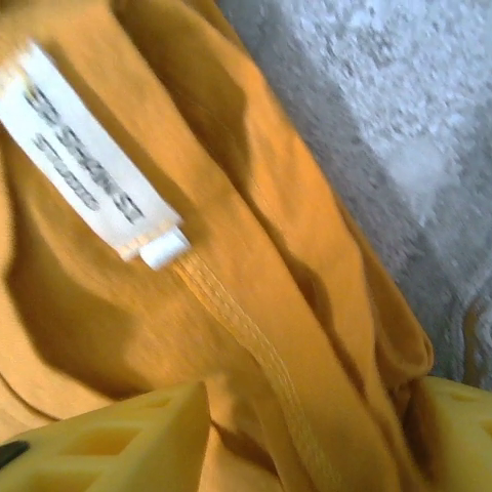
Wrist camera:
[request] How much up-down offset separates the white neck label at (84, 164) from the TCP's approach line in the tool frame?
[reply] 0.052 metres up
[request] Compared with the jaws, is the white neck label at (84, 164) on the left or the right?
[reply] left
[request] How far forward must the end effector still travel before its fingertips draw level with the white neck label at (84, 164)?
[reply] 0.015 metres
